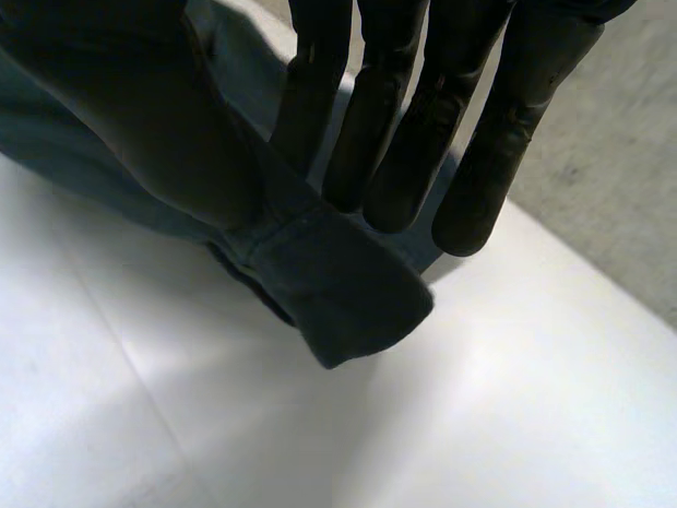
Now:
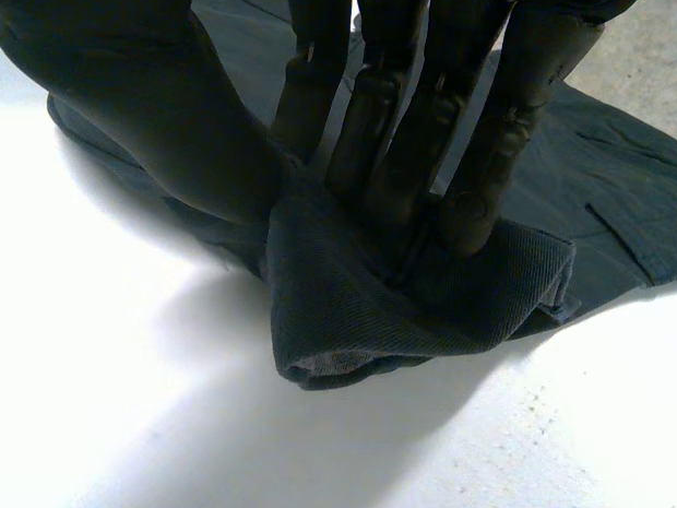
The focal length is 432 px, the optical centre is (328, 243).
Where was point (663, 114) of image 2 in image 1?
[525, 178]
